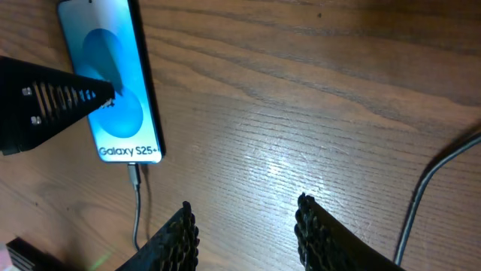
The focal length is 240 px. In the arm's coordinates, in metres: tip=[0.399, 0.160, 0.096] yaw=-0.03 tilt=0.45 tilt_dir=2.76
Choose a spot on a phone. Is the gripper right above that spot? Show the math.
Phone: at (101, 22)
Where the gripper would land: (296, 144)
Error right in the picture ≈ -0.183 m
Error up in the picture ≈ 0.098 m
Picture right, in the arm's axes = (cos(yaw), sin(yaw)) = (cos(-0.03), sin(-0.03)) = (1.000, -0.030)
Picture up, in the arm's axes = (-sin(yaw), cos(yaw)) = (0.030, 1.000)
Move = error right × picture right + error up × picture up = -0.183 × (1.000, -0.030) + 0.098 × (0.030, 1.000) = (-0.180, 0.103) m
Goal = tip + move = (0.399, 0.160) + (-0.180, 0.103) = (0.219, 0.263) m
Distance to move = √((-0.180)² + 0.103²) = 0.207 m
Lined up (within 0.02 m)? 0.207 ≥ 0.02, so no
